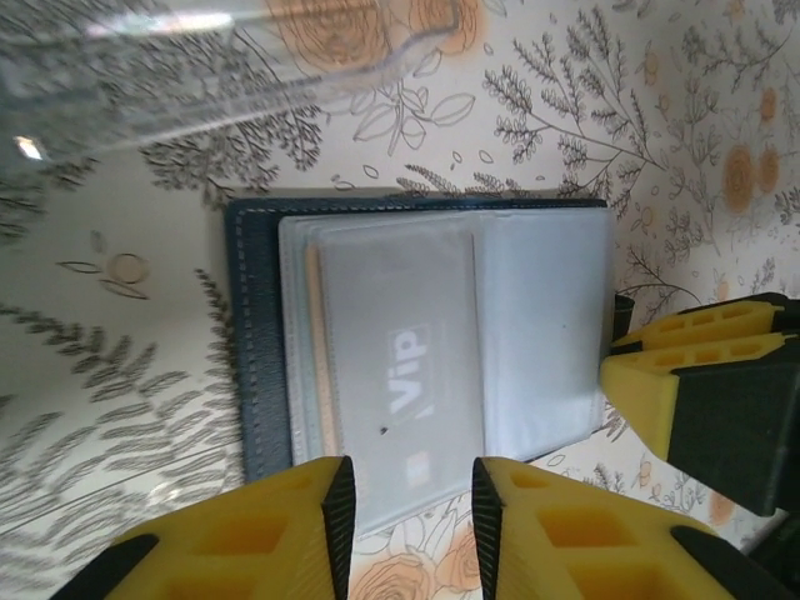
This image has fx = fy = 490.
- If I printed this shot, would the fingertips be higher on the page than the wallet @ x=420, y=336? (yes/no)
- no
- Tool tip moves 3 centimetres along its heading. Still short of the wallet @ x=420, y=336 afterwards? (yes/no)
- yes
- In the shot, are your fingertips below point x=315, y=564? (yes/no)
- no
